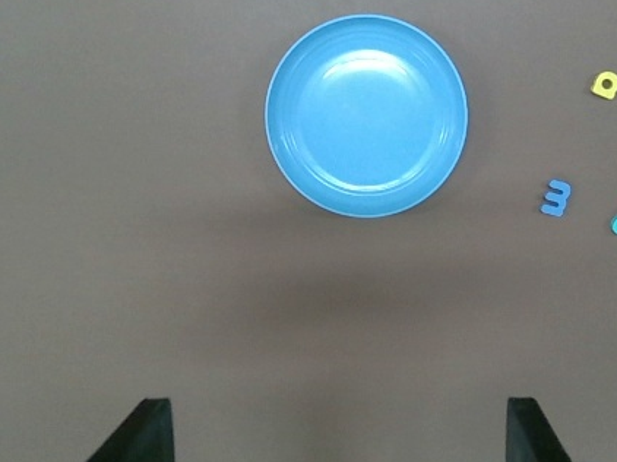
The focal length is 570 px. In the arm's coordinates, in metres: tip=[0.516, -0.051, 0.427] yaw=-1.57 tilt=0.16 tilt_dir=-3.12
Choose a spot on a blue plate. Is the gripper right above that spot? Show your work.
Blue plate: pixel (364, 101)
Going straight down, the gripper lands at: (364, 155)
Error right in the image ≈ 0.001 m
Error up in the image ≈ 0.054 m
Image right, in the arm's axes = (cos(yaw), sin(yaw)) = (cos(-1.57), sin(-1.57)) = (0.001, -1.000)
Image up, in the arm's axes = (-sin(yaw), cos(yaw)) = (1.000, 0.001)
Move = error right × image right + error up × image up = 0.001 × (0.001, -1.000) + 0.054 × (1.000, 0.001) = (0.054, -0.001) m
Target = tip + move = (0.516, -0.051) + (0.054, -0.001) = (0.570, -0.052) m
Length of the move = √(0.054² + (-0.001)²) = 0.054 m
Lined up (within 0.02 m)? 0.054 ≥ 0.02, so no
